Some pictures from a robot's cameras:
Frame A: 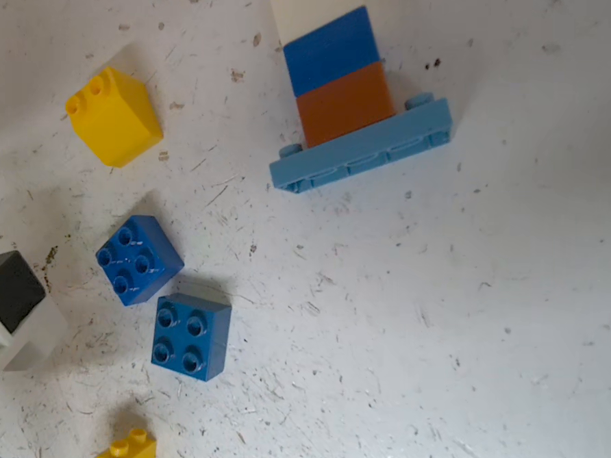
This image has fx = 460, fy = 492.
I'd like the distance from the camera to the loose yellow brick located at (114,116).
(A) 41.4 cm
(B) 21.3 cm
B
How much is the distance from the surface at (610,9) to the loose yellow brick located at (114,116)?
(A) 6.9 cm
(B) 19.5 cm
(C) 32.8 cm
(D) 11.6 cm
B
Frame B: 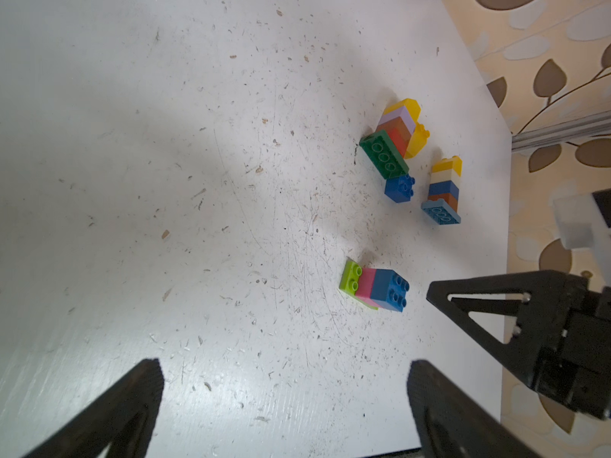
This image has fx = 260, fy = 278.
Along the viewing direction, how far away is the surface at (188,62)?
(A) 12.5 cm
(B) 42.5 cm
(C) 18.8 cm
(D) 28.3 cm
C
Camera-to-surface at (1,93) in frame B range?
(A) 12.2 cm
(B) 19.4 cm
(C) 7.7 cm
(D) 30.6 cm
A
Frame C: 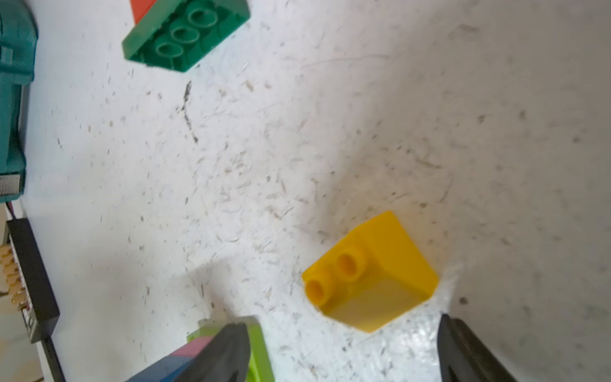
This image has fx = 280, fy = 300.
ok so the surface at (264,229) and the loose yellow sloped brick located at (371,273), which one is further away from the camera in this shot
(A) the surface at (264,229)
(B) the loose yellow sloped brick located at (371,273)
A
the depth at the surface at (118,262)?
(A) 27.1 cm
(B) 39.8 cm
A
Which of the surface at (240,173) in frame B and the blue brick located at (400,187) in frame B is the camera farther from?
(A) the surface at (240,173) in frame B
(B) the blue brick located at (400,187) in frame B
B
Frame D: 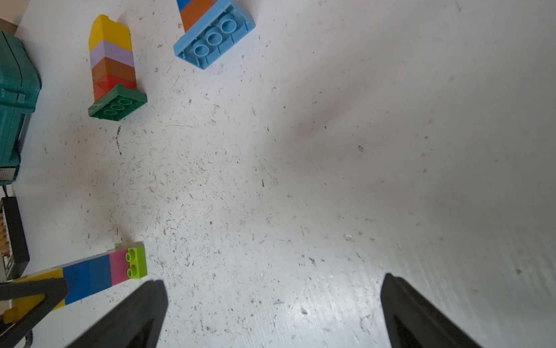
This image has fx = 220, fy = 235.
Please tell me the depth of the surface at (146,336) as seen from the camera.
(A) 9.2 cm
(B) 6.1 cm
A
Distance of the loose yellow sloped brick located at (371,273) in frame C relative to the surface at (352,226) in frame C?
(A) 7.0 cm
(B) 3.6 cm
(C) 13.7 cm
B
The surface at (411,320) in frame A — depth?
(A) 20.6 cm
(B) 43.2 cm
A
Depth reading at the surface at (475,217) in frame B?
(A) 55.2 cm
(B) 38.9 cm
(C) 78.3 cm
A
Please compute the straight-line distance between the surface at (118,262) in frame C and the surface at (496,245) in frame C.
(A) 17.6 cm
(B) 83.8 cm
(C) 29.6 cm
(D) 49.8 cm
C
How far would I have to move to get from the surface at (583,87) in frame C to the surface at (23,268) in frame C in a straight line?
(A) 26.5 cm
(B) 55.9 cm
B
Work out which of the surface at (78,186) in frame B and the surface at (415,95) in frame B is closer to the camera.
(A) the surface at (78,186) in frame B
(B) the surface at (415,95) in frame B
A
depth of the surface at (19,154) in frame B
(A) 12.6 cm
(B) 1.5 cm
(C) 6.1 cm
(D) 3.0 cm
A
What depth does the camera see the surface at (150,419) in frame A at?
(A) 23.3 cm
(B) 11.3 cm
A
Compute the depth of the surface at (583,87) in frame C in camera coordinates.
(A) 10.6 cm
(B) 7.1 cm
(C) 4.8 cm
B
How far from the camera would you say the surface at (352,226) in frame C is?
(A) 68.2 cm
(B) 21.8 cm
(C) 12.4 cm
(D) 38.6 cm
C
